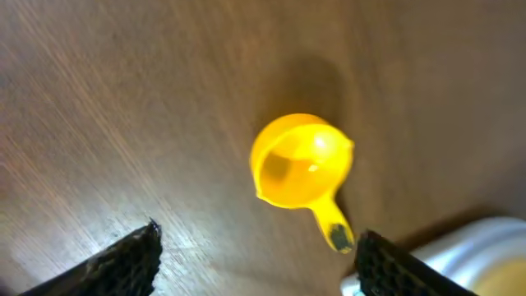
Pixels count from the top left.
Q1. How far apart sideways are the gripper tips and the scoop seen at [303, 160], and in what direction?
a: right: 31mm
b: left: 31mm
A1. a

Q2. How far forward, along the gripper's axis, is the scoop from the tips of the jaws?
a: 106mm
b: 226mm
A2. a

